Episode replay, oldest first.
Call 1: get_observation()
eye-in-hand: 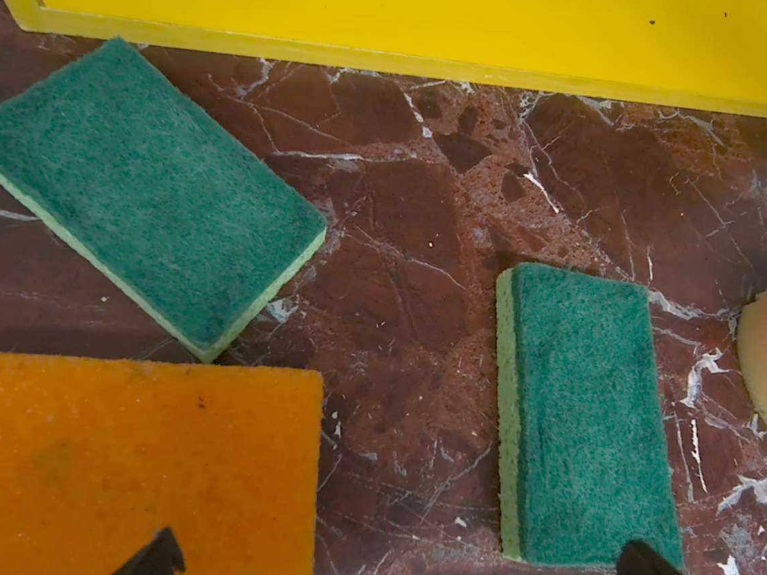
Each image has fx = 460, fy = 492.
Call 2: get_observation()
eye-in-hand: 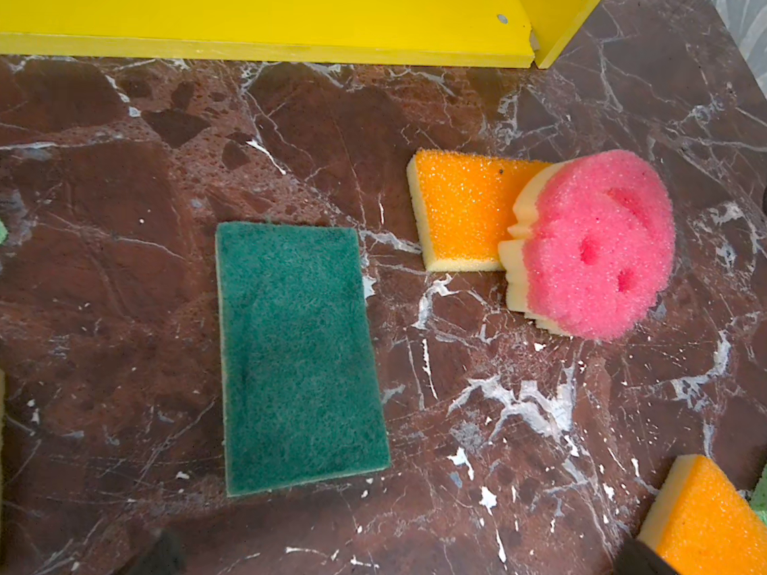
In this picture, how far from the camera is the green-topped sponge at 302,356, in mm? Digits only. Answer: 211
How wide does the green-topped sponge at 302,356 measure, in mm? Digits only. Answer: 70
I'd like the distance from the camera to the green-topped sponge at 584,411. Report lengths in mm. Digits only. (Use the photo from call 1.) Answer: 192
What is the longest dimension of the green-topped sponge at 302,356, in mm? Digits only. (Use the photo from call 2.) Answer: 114
